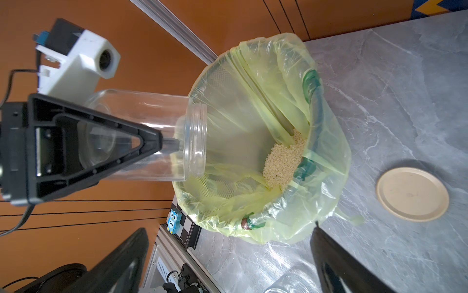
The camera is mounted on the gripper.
From where the picture was taken, the smooth beige round lid is about 26.8 cm away.
From where the picture was taken, the green bag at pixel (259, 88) is about 27.9 cm away.
In this camera frame, the fingers aim at the green bag once they move up.
In the left-right direction, the green bag is displaced from the claw by 4.9 cm right.
Relative to my fingers, the smooth beige round lid is on my right.
